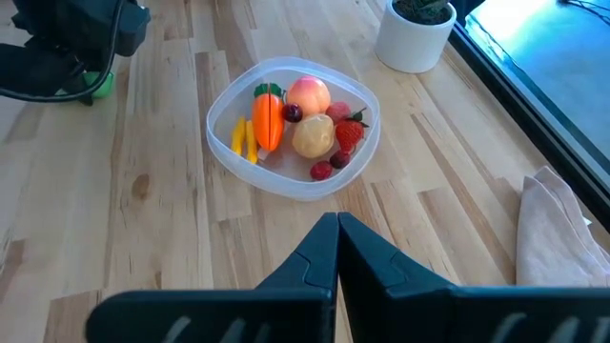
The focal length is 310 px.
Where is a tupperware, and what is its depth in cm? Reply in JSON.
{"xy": [293, 186], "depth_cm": 32.3}
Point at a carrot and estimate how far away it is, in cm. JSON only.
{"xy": [268, 120], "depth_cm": 34.6}
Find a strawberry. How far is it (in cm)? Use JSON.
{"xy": [320, 171], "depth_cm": 34.4}
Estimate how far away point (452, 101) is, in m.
0.455
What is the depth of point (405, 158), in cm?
38.1
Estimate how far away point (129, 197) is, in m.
0.319
